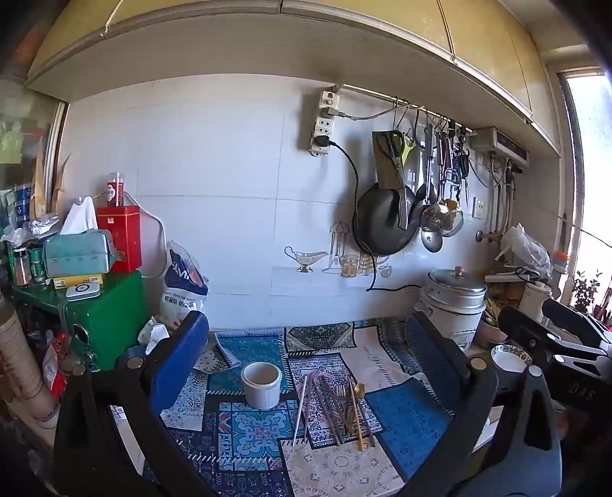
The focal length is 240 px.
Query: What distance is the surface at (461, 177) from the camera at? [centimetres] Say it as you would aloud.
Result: Sixty-four centimetres
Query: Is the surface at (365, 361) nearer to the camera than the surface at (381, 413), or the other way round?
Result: The surface at (381, 413)
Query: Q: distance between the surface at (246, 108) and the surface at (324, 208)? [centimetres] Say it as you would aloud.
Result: Thirty-eight centimetres
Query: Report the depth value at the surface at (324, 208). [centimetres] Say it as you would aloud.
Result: Sixty-eight centimetres
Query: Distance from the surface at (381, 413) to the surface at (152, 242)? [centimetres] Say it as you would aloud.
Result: Seventy-nine centimetres
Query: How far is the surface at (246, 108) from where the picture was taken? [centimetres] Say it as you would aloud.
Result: Fifty-eight centimetres
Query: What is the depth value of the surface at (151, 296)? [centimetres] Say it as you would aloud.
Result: Sixty-three centimetres
